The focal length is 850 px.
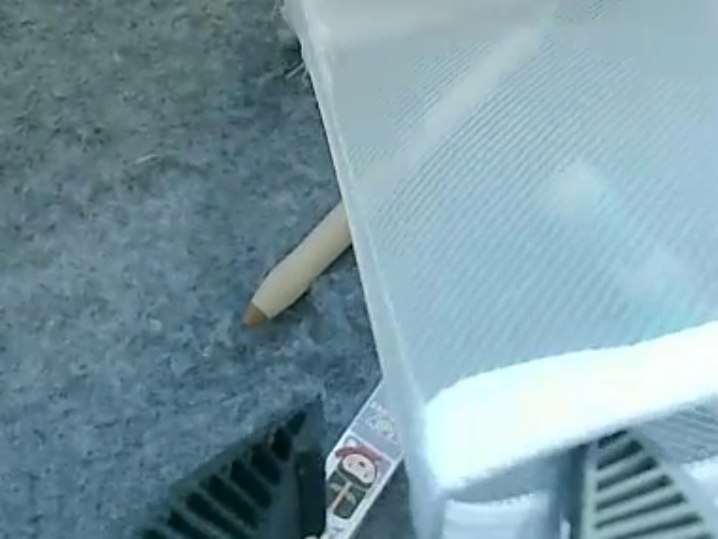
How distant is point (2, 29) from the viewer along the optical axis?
0.30m

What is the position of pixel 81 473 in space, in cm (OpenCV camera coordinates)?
(-7.4, 5.5, 22.5)

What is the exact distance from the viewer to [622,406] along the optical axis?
0.347 feet

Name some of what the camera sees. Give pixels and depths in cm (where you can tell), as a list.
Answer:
- pencil [302,261]: 24.8 cm
- eraser [351,498]: 20.8 cm
- pouch [502,451]

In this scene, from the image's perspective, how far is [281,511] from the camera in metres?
0.11

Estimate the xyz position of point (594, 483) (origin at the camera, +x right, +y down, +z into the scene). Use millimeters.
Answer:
(27, 25, 98)

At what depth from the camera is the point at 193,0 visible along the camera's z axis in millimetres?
302

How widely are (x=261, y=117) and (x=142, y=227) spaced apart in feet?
0.17

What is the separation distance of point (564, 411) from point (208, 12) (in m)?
0.23

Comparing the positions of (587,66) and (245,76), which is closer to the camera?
(587,66)

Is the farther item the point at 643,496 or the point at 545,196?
the point at 545,196

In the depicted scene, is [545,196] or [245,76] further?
[245,76]

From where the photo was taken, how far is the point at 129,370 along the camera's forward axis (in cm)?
23.9

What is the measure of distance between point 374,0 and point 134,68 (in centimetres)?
8.5

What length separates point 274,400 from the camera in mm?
235

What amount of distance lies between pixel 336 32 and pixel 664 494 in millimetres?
196

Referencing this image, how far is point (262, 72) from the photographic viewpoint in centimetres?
28.7

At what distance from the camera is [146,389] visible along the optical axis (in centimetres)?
23.6
